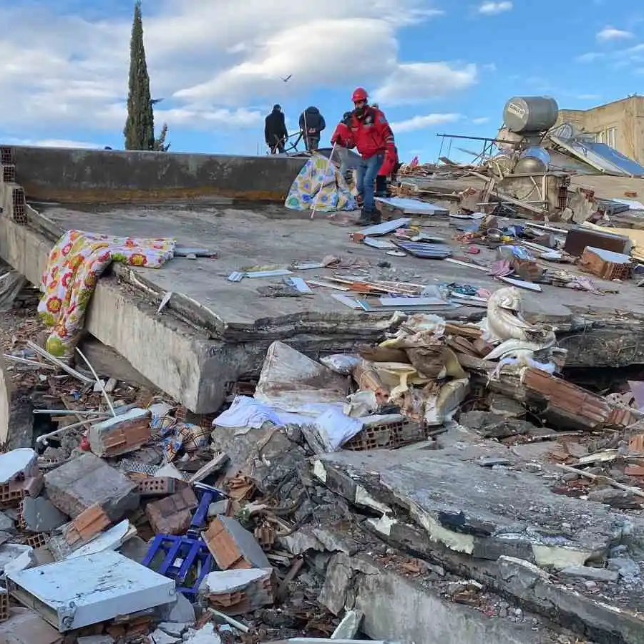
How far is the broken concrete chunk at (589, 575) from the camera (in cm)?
336.7
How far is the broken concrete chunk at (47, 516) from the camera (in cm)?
510.9
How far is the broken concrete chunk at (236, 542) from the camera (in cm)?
446.9
